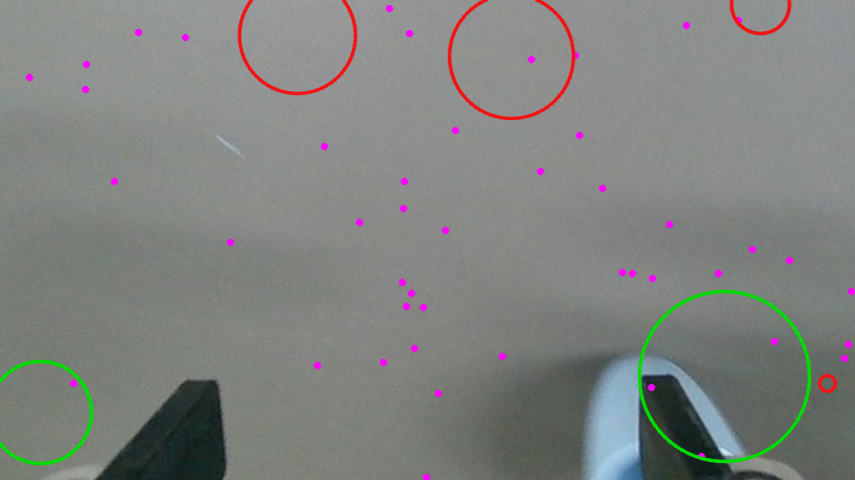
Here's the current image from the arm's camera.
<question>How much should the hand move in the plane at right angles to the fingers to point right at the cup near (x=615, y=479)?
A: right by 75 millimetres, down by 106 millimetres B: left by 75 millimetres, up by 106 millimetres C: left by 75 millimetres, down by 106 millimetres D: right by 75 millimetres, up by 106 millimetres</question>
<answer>A: right by 75 millimetres, down by 106 millimetres</answer>
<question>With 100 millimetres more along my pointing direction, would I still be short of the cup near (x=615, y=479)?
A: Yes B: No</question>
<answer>A: Yes</answer>
